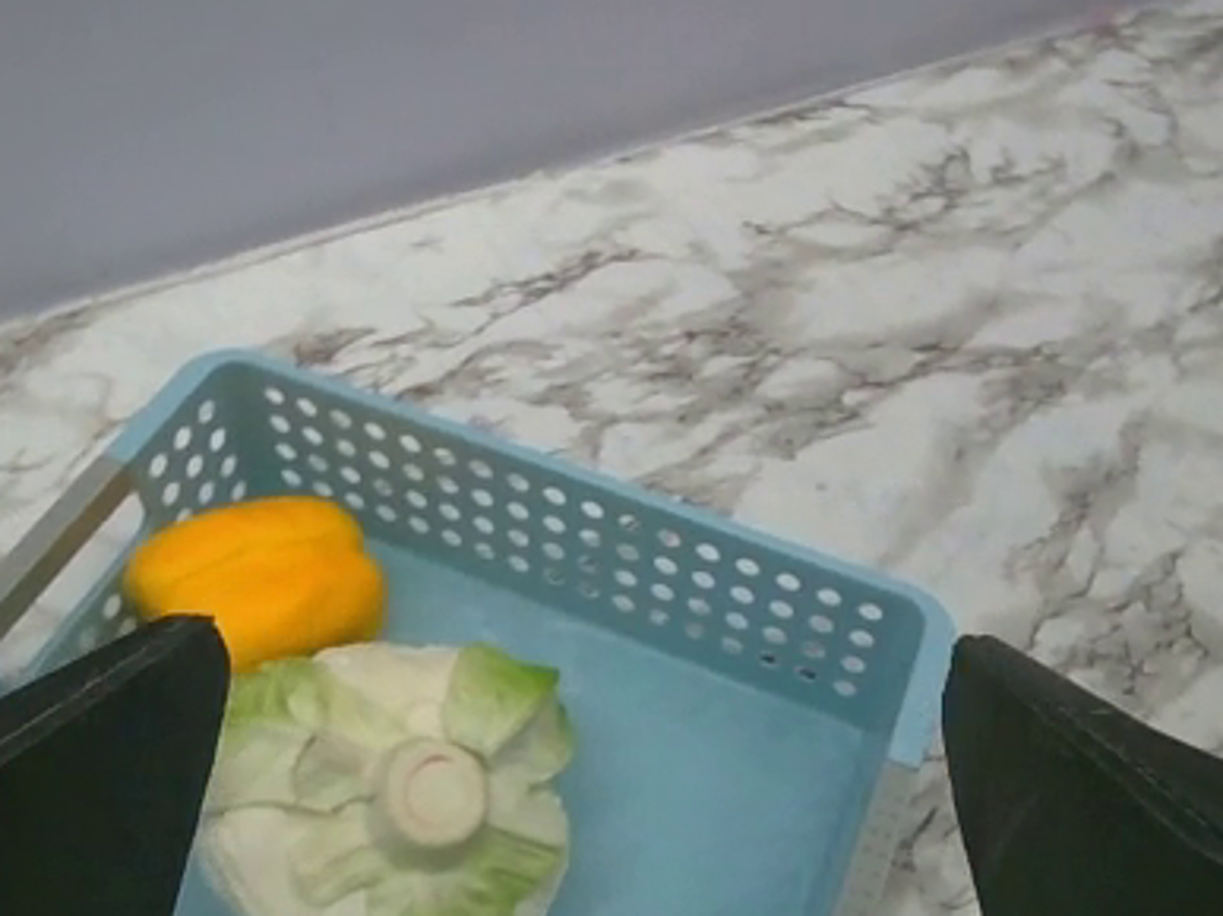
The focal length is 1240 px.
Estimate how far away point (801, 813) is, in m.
0.45
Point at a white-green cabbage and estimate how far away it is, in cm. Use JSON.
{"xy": [387, 819], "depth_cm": 35.2}
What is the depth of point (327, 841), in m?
0.35
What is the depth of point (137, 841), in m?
0.12
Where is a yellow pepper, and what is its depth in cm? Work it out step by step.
Location: (282, 573)
Edge pixels: (141, 612), (368, 555)
Span in the image = √((368 − 141)² + (612 − 555)²) = 234 px
Physical span ≈ 7.9 cm
Depth = focal length × physical span ÷ span in the image = 1240 × 7.9 ÷ 234 = 41.9 cm
